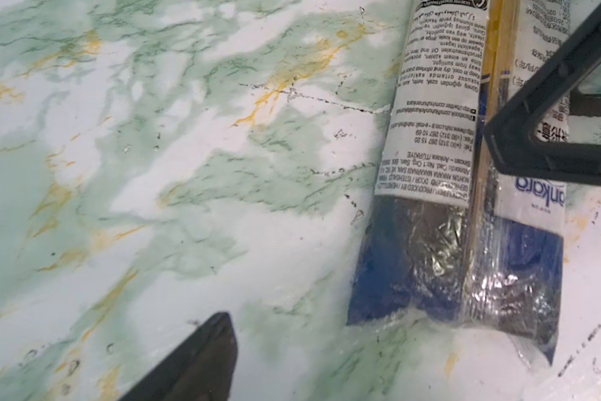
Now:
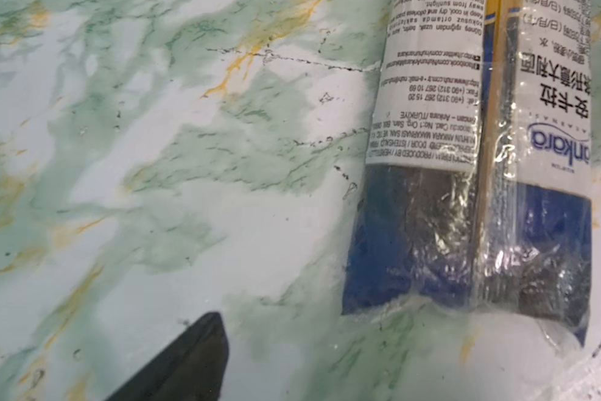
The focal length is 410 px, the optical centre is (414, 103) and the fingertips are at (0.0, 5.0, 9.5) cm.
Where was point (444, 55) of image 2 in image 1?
[446, 107]
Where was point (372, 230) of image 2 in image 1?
[378, 251]
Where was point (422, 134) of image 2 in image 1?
[424, 172]
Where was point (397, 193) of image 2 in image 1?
[402, 221]
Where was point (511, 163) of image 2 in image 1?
[498, 201]
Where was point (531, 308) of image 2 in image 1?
[509, 326]
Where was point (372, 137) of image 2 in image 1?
[381, 172]
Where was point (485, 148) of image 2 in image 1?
[476, 187]
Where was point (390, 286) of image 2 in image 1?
[391, 300]
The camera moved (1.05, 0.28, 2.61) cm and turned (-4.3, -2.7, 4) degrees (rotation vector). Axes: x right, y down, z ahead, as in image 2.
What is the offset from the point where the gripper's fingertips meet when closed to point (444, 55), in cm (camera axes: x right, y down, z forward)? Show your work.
Match in image 1: (446, 107)
Lens distortion: small
Without the rotation = (446, 107) rotated by (4.3, 2.7, -4) degrees = (465, 73)
Parallax in x = 465 − 444 = 21 px
Pixels from centre = 465 − 414 = 51 px
Depth = (focal length × move right − pixels from centre × move ahead) ÷ parallax = (410 × 1.05 − 51 × 2.61) ÷ 21 = (430.5 − 133.11) ÷ 21 = 297.39 ÷ 21 = 14.2 cm
Right of the camera ≈ 1.0 cm
Down from the camera ≈ -1.5 cm
Offset = (right, down, depth) − fingertips = (1.0, -1.5, 14.2) − (0.0, 5.0, 9.5) = (1.0, -6.5, 4.7) cm
Between the fingers? no
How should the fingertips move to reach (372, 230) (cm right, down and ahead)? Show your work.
Match in image 1: (378, 251)
Lens distortion: small
Without the rotation = (378, 251) rotated by (4.3, 2.7, -4) degrees = (407, 218)
Parallax in x = 407 − 372 = 35 px
Pixels from centre = 407 − 414 = -7 px
Depth = (focal length × move right − pixels from centre × move ahead) ÷ parallax = (410 × 1.05 − (-7) × 2.61) ÷ 35 = (430.5 − (-18.27)) ÷ 35 = 448.77 ÷ 35 = 12.8 cm
Right of the camera ≈ -1.3 cm
Down from the camera ≈ 3.7 cm
Offset = (right, down, depth) − fingertips = (-1.3, 3.7, 12.8) − (0.0, 5.0, 9.5) = (-1.3, -1.3, 3.3) cm
Between the fingers? no
